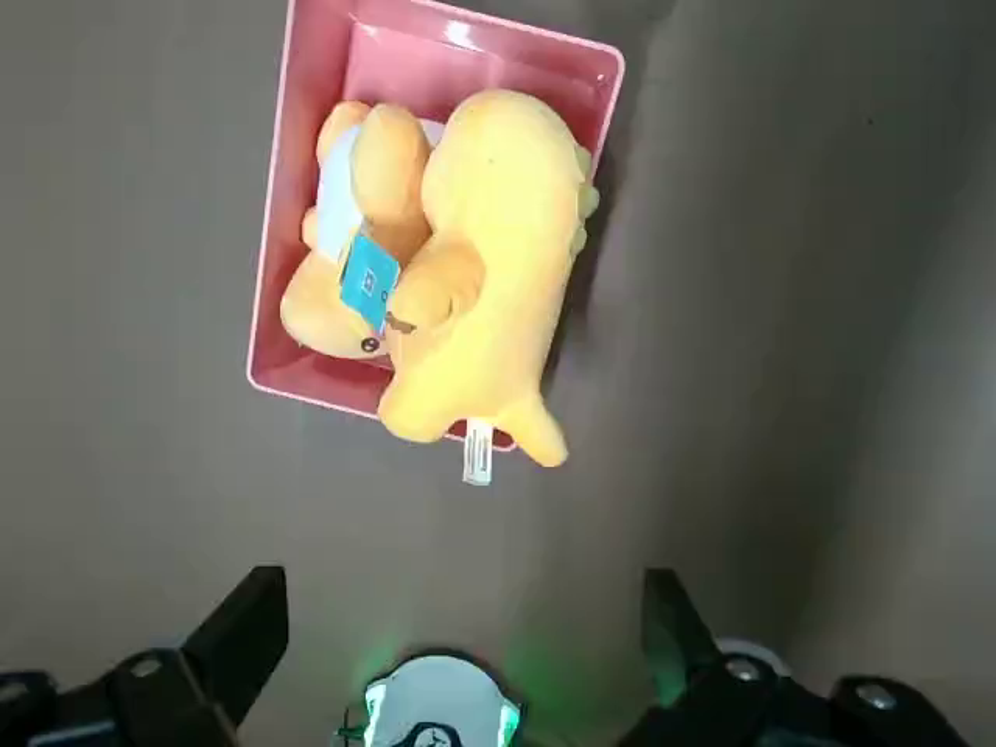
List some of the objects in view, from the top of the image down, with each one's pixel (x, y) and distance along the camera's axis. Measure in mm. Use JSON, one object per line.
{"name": "pink plastic bin", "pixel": [424, 56], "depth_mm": 521}
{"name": "yellow plush toy", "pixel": [372, 161], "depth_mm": 420}
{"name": "yellow plush toy", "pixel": [508, 195], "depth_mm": 392}

